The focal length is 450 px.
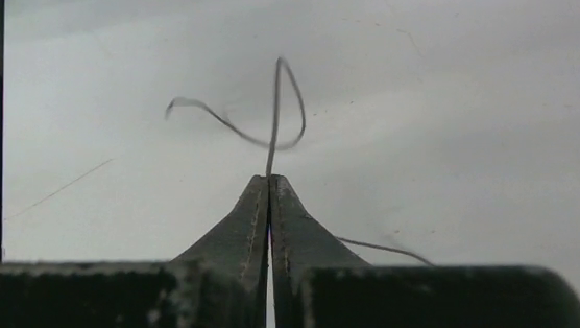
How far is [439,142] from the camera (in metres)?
0.31

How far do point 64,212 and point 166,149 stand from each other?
0.249 ft

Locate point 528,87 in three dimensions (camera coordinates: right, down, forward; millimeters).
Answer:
(174, -56, 332)

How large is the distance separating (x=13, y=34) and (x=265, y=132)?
0.23 meters

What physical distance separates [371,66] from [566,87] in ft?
0.47

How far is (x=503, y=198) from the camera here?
29.2cm

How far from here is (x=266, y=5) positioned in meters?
0.36

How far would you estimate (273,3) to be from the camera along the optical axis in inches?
14.39

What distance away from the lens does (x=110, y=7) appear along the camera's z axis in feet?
1.19

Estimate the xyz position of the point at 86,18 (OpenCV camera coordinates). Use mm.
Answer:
(-170, -121, 358)

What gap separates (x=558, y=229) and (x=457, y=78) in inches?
4.79

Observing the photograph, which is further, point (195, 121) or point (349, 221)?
point (195, 121)

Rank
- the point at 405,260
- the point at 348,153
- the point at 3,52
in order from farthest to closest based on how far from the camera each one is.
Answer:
the point at 3,52 → the point at 348,153 → the point at 405,260

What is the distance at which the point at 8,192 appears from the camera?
0.29 m

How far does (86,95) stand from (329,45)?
18.8 cm

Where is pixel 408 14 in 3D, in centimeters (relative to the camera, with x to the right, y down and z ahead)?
(9.6, -12.2, 36.2)

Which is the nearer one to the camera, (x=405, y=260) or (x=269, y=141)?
(x=405, y=260)

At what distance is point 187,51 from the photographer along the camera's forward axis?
1.123ft

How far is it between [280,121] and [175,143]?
7.4cm

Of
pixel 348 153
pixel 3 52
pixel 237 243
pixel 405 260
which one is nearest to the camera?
pixel 237 243

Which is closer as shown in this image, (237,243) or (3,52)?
(237,243)

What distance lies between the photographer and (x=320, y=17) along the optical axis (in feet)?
1.18

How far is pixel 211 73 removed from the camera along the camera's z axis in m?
0.33
